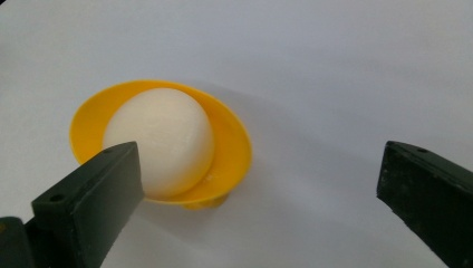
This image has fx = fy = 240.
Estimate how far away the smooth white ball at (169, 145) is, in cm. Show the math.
Physical span: about 7.0 cm
Edge pixels: (128, 100), (199, 179)
Apparent span = sqrt((199 - 128)^2 + (179 - 100)^2) = 106 px
Depth = focal length * physical span / apparent span = 240 * 7.0 / 106 = 15.8 cm
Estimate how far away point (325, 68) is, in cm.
21.2
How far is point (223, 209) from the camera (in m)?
0.179
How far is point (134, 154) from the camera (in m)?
0.087
